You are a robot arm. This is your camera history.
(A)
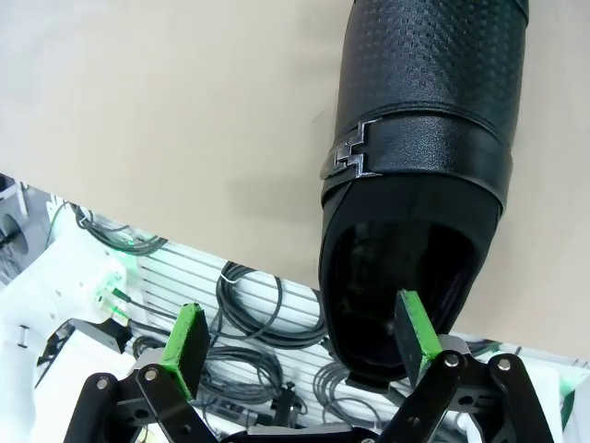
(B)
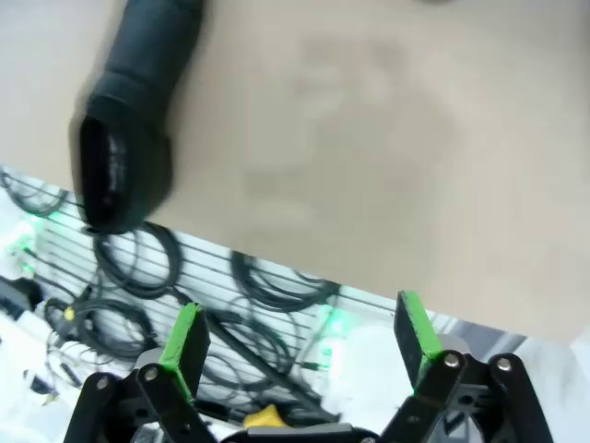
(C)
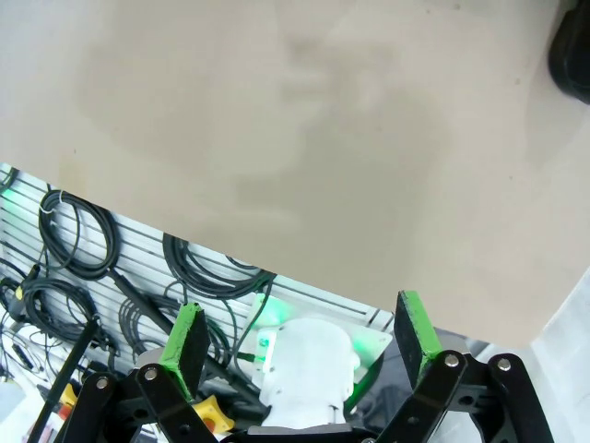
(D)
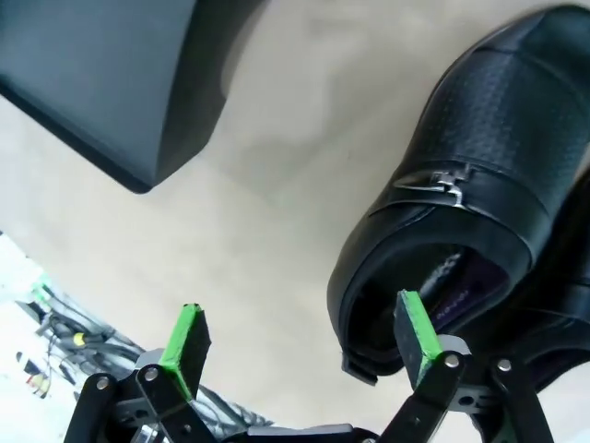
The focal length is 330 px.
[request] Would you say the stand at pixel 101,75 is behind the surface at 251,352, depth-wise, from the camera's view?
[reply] Nope.
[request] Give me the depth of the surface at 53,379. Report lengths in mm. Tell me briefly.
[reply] Roughly 857 mm from the viewpoint.
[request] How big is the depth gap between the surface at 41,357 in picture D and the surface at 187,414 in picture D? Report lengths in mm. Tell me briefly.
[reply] About 720 mm.
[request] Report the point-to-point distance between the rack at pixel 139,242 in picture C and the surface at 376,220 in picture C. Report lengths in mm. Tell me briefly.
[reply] Close to 393 mm.
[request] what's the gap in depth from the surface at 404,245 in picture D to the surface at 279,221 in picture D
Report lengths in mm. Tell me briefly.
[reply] By about 107 mm.
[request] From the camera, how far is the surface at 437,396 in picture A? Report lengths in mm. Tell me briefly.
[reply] Approximately 76 mm.
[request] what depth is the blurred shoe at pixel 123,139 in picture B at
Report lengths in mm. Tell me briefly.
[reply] 213 mm, roughly.
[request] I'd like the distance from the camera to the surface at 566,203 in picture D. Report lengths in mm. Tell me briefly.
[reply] 182 mm, roughly.
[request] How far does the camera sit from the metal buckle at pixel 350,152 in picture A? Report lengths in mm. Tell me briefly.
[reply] Its depth is about 126 mm.
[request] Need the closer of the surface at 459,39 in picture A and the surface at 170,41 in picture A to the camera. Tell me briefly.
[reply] The surface at 459,39 in picture A is in front.
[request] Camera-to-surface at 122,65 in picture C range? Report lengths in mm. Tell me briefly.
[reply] I'd say 248 mm.
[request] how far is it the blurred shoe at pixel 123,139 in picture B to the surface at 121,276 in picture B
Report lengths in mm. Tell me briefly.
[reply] The distance is about 436 mm.
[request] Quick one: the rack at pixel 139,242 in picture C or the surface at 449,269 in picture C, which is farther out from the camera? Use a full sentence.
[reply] The rack at pixel 139,242 in picture C is more distant.
